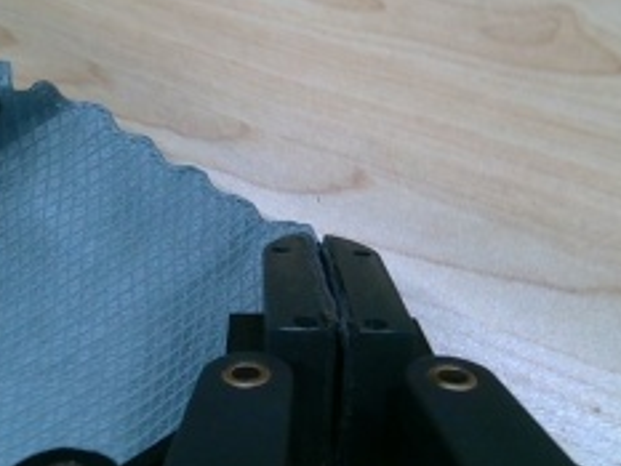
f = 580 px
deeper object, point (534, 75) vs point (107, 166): Point (534, 75)
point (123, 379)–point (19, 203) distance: 4.3 centimeters
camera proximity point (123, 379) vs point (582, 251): Point (123, 379)
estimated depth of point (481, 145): 14.9 centimeters
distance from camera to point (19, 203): 11.3 centimeters
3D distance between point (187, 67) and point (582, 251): 11.3 centimeters
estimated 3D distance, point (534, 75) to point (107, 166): 11.3 centimeters
